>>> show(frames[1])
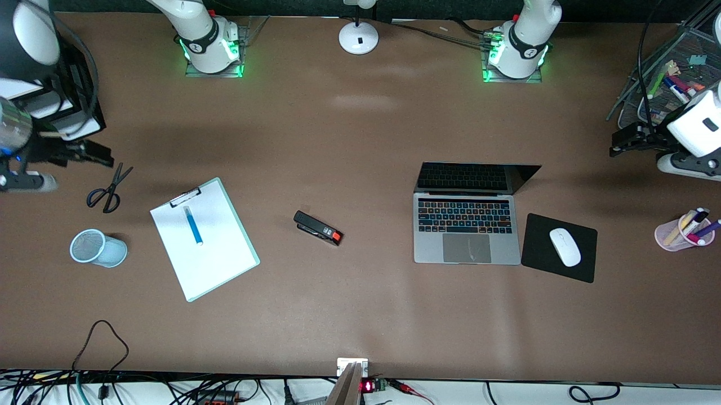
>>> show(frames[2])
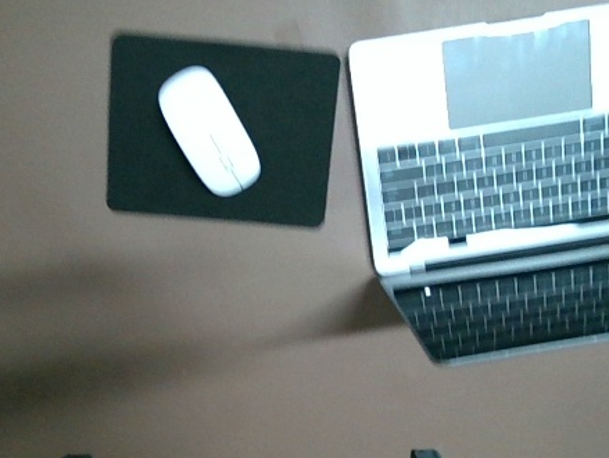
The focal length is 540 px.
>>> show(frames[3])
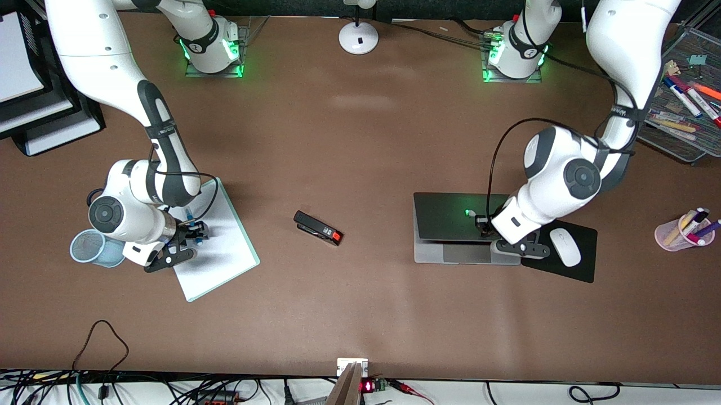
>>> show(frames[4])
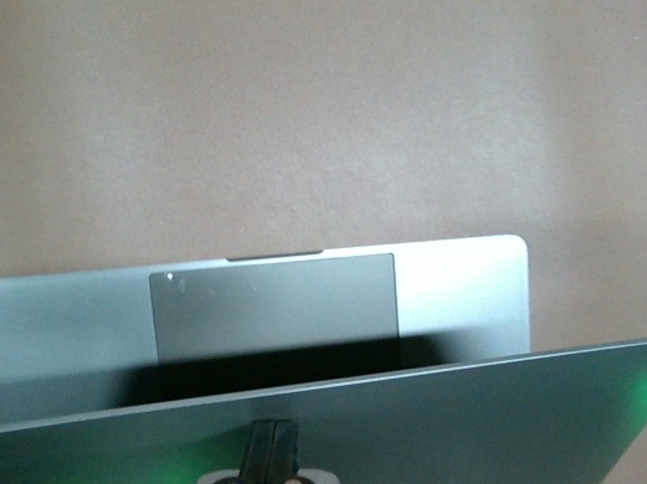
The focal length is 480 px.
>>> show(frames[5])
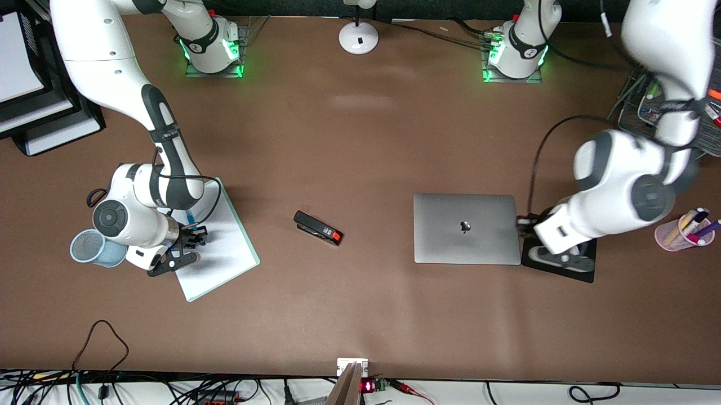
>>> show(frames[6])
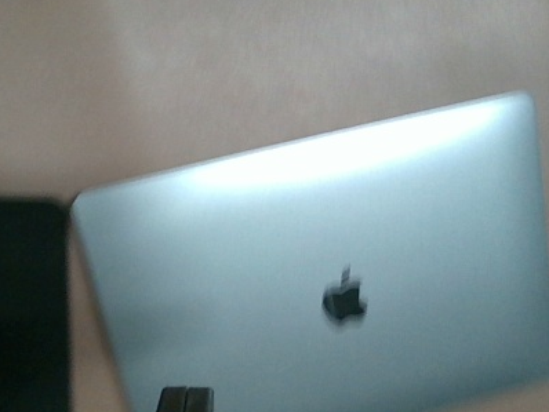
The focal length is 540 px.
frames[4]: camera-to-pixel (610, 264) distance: 12 inches.
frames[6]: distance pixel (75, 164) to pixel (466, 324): 11 inches.
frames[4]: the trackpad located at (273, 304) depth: 10 inches.
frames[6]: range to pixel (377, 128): 14 inches.
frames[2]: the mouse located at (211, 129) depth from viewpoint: 19 inches.
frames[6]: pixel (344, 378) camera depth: 14 inches.
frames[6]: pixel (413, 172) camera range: 14 inches.
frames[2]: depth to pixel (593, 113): 20 inches.
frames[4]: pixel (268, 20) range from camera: 11 inches.
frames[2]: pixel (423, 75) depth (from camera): 19 inches.
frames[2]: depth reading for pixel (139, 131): 19 inches.
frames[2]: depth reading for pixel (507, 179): 20 inches.
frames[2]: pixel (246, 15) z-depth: 19 inches.
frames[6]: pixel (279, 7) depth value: 13 inches.
